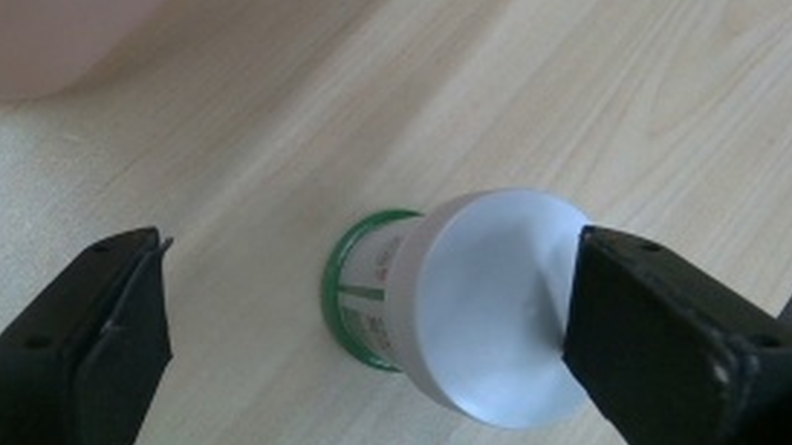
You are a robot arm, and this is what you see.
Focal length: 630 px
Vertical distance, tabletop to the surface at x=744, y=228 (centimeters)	0.0
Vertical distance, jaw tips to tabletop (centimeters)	4.0
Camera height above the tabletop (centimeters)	14.7
